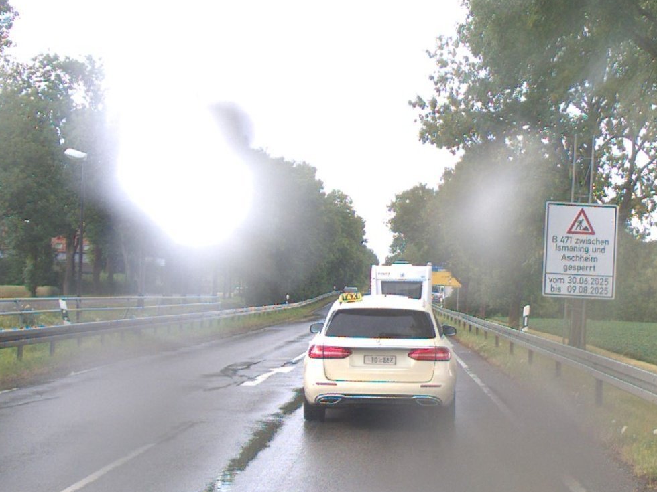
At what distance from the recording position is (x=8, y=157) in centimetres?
5774

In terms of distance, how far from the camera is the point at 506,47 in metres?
16.0

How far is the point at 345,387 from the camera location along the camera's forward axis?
39.5ft

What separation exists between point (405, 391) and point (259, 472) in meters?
3.08

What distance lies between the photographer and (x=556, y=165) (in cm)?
3718

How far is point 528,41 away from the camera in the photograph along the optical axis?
13.7 m

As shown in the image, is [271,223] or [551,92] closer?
[551,92]

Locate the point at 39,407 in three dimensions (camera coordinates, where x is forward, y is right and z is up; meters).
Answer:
(14.94, -3.89, -2.08)

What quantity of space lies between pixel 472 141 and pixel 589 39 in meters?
28.3

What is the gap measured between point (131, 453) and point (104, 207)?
56604mm

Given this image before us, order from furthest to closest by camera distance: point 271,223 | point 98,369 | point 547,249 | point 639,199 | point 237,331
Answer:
point 271,223
point 237,331
point 639,199
point 547,249
point 98,369

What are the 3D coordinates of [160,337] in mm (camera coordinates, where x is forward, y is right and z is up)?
(33182, -5048, -2655)

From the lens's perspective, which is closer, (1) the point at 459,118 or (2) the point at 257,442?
(2) the point at 257,442

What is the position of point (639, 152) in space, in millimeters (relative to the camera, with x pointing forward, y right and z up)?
(33058, 9630, 2793)

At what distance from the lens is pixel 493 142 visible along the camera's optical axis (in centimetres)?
3428

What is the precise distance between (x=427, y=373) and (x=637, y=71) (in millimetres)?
11387

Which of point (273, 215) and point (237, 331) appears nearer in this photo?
point (237, 331)

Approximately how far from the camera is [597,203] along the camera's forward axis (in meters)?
35.4

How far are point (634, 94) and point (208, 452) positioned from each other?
13899 millimetres

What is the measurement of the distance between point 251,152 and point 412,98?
1619 inches

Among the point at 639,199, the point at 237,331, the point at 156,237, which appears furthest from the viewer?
the point at 156,237

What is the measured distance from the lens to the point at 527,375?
18886 millimetres

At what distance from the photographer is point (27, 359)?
885 inches
